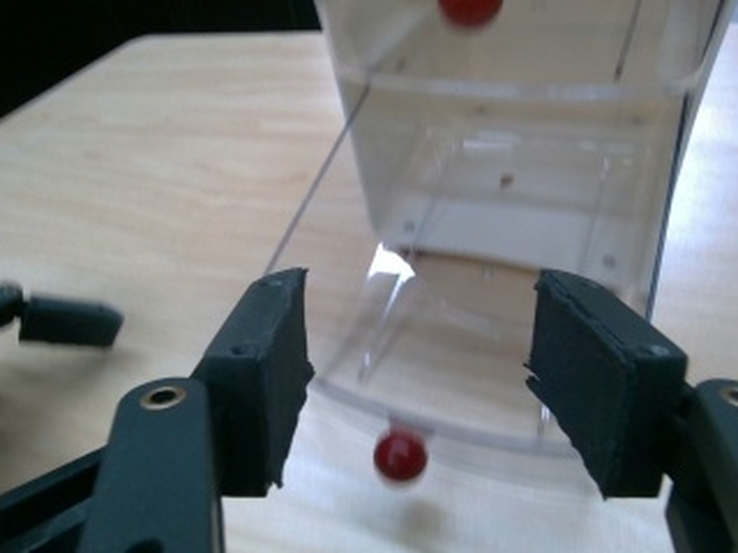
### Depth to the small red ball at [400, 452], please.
About 15 cm.

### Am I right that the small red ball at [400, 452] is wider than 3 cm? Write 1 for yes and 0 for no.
0

